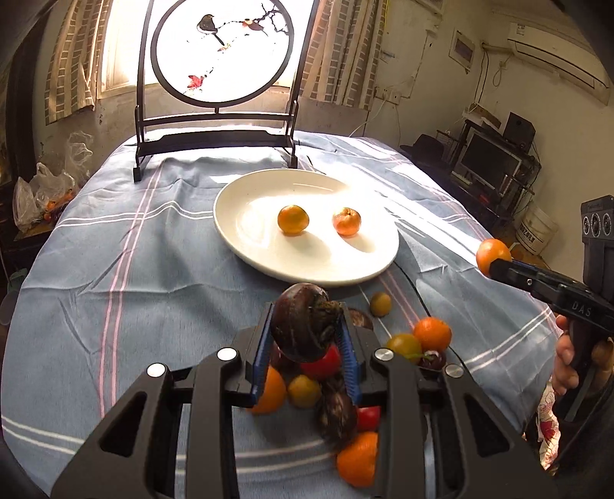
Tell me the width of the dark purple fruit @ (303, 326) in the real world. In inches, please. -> 1.2 in
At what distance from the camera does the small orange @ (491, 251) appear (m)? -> 0.154 m
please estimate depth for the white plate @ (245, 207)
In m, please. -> 0.335 m
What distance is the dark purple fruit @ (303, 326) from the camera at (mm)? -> 97 mm
